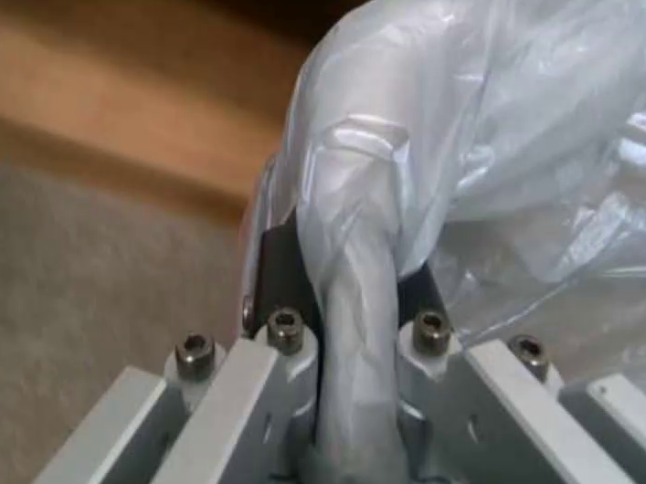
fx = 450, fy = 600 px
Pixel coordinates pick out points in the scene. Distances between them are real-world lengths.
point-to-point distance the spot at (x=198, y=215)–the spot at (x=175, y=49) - 0.142 m
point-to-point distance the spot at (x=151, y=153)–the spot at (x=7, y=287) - 0.152 m
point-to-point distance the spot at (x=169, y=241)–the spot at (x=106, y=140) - 0.101 m
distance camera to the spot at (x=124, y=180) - 0.426 m
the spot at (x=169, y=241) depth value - 0.456 m
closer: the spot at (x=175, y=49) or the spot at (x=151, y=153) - the spot at (x=151, y=153)
